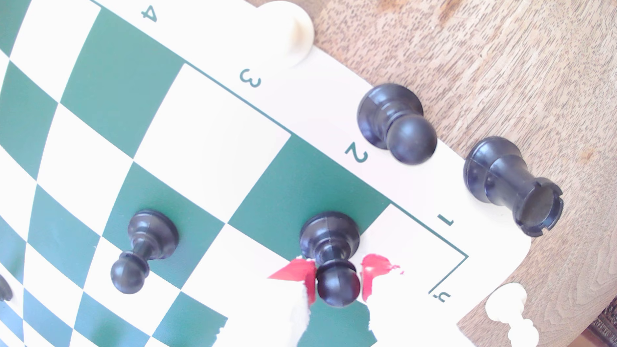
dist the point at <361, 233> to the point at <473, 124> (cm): 5.0
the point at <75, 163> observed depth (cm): 12.0
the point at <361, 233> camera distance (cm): 12.8
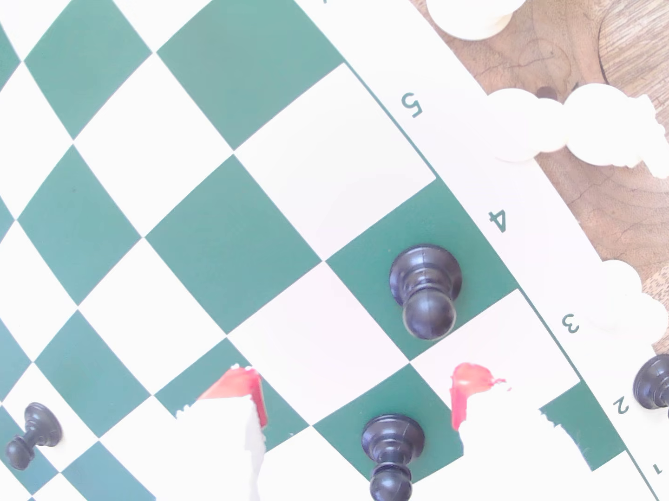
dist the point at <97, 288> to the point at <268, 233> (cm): 6.0
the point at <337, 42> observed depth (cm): 13.4
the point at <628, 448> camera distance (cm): 16.1
